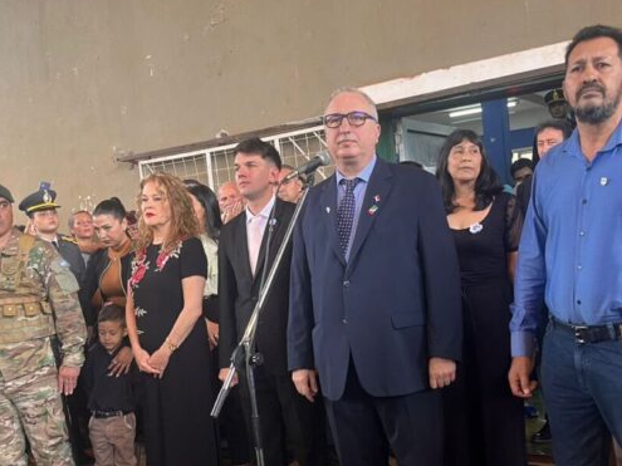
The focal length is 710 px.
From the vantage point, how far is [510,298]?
314cm

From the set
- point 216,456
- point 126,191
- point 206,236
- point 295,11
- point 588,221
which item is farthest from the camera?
point 126,191

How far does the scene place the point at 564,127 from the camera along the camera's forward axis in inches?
146

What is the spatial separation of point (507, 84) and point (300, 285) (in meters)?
2.96

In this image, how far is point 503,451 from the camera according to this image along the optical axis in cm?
299

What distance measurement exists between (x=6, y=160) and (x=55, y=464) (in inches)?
251

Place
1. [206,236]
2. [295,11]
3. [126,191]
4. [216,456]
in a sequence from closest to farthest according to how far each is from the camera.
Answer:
1. [216,456]
2. [206,236]
3. [295,11]
4. [126,191]

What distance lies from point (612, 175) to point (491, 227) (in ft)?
3.22

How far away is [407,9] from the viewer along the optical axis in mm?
5579

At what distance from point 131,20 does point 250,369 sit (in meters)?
6.20

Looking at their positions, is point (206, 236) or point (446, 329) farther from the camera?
point (206, 236)

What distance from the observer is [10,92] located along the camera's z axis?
8.84m

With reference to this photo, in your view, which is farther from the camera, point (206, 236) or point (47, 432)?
point (206, 236)

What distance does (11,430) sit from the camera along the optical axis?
11.4 feet

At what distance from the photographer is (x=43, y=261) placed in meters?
3.57

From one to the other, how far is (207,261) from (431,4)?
114 inches

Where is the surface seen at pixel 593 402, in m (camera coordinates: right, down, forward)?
(0.88, 0.53, 2.21)

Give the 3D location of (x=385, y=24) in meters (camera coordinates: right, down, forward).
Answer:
(0.58, -1.64, 5.71)

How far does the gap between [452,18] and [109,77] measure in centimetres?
410

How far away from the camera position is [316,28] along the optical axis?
243 inches

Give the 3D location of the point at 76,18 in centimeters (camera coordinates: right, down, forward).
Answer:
(-264, -241, 810)

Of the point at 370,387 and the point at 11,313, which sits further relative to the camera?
the point at 11,313

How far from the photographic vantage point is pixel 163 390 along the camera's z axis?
11.0 ft
